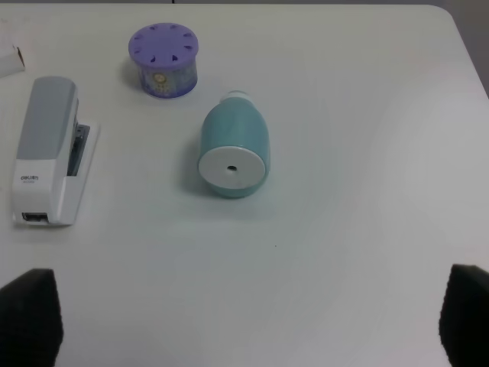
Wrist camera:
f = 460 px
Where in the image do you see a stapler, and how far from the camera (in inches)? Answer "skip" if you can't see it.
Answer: (53, 149), 15.4 inches
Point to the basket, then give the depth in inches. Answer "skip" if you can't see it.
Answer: skip
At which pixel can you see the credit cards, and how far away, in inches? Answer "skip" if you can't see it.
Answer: skip
